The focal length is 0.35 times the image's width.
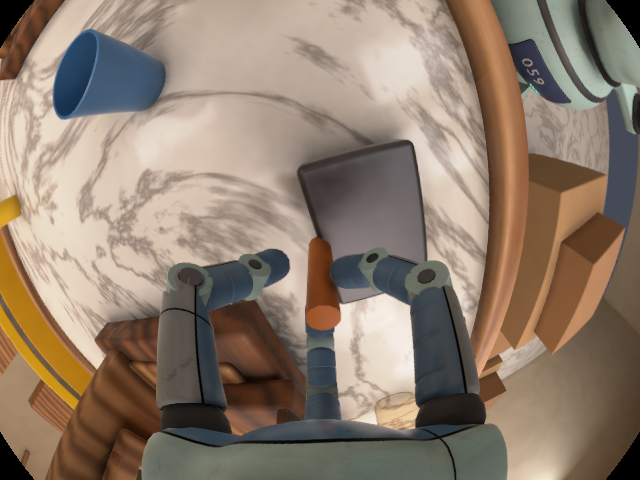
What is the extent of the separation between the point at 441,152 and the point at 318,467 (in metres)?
0.216

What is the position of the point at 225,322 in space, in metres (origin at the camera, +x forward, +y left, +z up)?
(0.202, 0.095, -0.083)

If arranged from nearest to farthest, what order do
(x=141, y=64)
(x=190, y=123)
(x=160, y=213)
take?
(x=141, y=64), (x=190, y=123), (x=160, y=213)

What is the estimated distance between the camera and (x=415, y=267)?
0.083 m

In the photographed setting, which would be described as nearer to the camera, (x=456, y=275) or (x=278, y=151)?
(x=278, y=151)

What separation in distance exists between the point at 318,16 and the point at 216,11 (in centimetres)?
9.3

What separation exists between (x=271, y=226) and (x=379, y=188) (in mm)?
99

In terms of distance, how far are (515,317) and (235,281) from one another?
1262 mm

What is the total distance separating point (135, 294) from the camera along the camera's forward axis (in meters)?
0.233

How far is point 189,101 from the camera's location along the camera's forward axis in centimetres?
14.6

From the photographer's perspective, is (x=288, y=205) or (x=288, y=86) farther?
(x=288, y=205)

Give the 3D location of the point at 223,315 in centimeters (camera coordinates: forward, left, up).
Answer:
(21.3, 10.2, -8.0)

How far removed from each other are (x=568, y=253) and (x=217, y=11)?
1.075 metres

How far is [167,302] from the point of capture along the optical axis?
2.33 inches

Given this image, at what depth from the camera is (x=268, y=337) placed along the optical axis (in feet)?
0.741

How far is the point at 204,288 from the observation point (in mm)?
71

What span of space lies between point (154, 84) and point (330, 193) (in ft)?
0.594

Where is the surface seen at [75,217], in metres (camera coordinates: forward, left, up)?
(0.180, 0.346, 0.032)

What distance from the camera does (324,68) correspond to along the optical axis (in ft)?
0.465

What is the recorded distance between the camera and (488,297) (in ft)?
0.739

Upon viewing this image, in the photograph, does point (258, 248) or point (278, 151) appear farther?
point (258, 248)

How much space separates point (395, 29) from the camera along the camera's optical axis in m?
0.123

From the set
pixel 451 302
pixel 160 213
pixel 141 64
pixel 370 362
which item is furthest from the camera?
pixel 370 362
